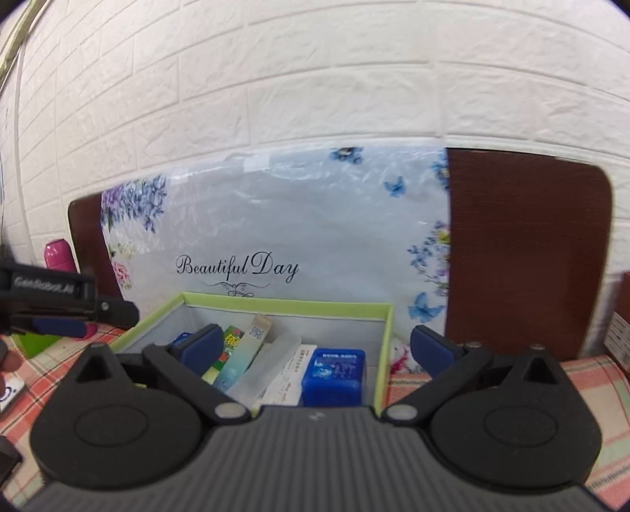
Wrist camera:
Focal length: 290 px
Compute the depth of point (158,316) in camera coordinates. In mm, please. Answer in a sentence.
The depth of point (158,316) is 323 millimeters.
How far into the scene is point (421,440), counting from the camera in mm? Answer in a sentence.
From the look of it, point (421,440) is 47 millimeters from the camera.
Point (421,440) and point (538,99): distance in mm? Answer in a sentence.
The distance separating point (421,440) and point (538,99) is roughly 324 millimeters.
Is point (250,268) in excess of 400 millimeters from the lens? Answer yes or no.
no
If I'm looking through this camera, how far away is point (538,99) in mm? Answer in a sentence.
Point (538,99) is at a depth of 201 millimeters.
